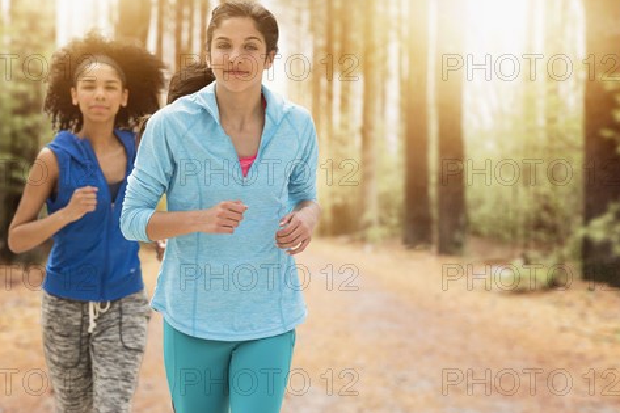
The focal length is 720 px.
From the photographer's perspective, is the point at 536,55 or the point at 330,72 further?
the point at 330,72

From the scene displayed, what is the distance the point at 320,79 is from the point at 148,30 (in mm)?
17486

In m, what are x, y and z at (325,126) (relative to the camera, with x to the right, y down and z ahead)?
(0.62, -3.14, 28.35)

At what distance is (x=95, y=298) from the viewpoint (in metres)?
3.64

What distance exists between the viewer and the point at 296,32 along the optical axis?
34.5 metres

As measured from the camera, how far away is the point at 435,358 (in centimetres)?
772

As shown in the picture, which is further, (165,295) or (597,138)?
(597,138)

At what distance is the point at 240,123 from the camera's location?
2.80 meters

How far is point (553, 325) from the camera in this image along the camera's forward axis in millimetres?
9278

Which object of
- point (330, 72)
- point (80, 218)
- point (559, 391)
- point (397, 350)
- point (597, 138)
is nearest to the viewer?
point (80, 218)

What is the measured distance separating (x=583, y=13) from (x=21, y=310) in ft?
32.5

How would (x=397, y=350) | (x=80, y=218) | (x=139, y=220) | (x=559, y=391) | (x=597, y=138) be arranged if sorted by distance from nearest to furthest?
(x=139, y=220) → (x=80, y=218) → (x=559, y=391) → (x=397, y=350) → (x=597, y=138)

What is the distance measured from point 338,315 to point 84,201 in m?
7.11

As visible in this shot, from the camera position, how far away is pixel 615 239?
11.3 metres

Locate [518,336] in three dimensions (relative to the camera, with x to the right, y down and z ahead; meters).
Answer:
(2.53, 1.57, 8.74)

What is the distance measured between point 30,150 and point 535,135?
9446 millimetres

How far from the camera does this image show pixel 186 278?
8.91ft

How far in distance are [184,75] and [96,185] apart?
0.80m

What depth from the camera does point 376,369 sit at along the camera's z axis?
7306 millimetres

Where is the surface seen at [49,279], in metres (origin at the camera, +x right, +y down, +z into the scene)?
(-1.34, 0.38, 3.71)

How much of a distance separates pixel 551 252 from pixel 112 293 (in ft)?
36.2

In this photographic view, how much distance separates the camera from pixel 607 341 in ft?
27.4

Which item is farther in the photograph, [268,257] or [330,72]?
[330,72]
